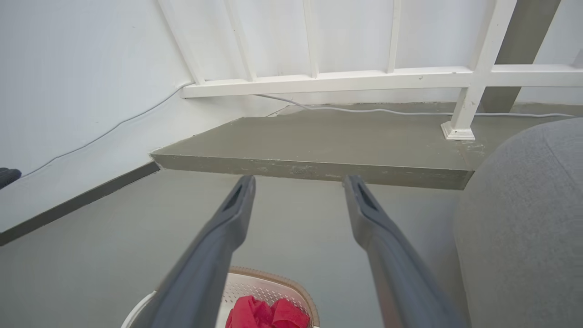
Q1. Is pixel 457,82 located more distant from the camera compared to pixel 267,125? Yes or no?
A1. No

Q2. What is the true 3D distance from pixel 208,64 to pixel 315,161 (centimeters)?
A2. 49.5

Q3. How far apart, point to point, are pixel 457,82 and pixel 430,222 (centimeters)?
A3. 33.6

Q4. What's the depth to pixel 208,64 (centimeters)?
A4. 74.8

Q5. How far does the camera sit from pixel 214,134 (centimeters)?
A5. 84.9

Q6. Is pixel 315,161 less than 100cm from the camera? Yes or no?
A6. Yes

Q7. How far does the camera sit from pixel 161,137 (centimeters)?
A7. 80.7

